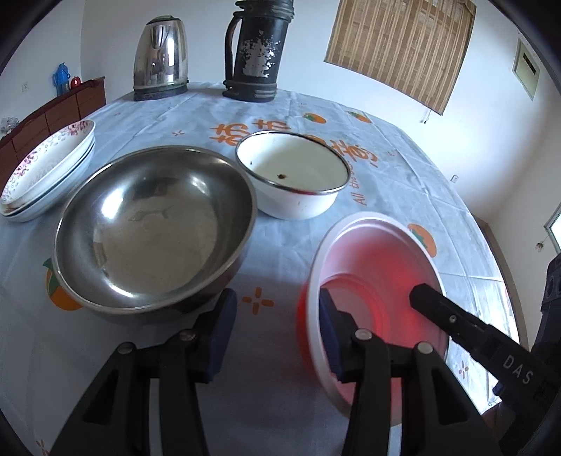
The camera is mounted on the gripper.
Q: What's the range from the camera to point (390, 279) (inches)? Roughly is fine. Leave out the unit.
A: 5
Q: Seen from the camera, which is farther off, point (192, 144) or the clothed table @ (385, 168)?
A: clothed table @ (385, 168)
